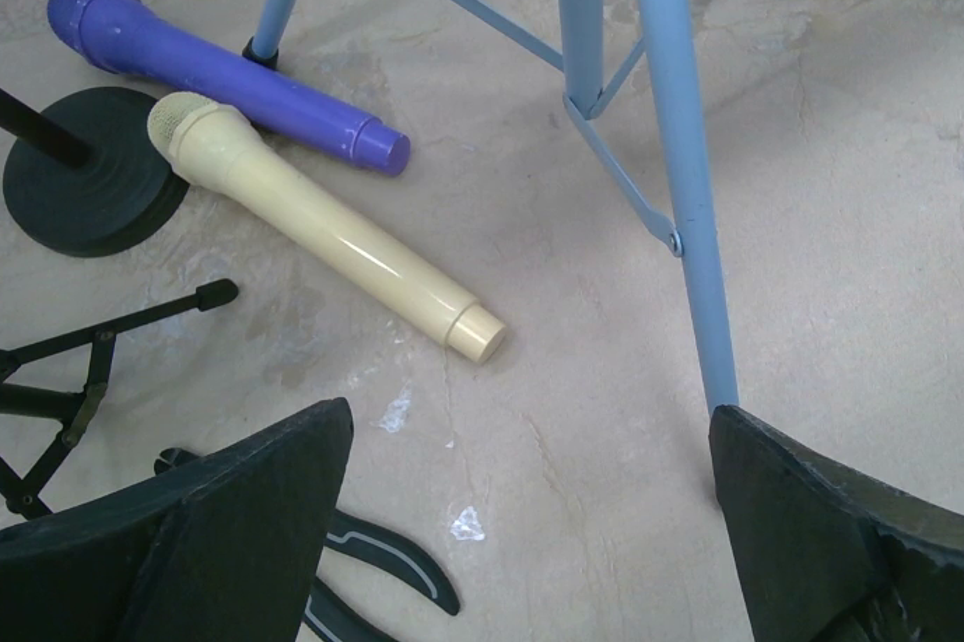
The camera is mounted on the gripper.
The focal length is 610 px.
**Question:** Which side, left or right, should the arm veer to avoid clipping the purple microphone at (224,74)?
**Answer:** Right

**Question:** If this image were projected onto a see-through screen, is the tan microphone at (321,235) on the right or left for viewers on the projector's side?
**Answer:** Left

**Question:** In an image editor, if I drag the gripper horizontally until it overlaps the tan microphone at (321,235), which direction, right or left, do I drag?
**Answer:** Left

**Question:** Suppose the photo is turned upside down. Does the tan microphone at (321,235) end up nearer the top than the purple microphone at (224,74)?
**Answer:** Yes

